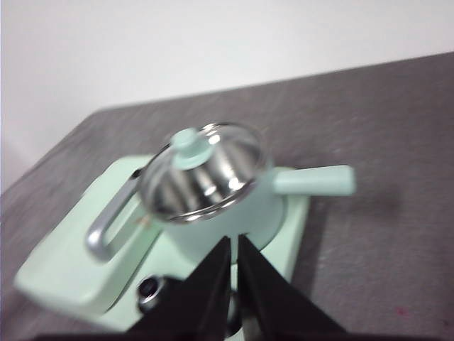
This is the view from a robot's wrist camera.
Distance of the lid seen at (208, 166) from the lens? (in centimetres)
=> Approximately 34.8 centimetres.
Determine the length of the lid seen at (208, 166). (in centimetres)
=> around 14.9 centimetres
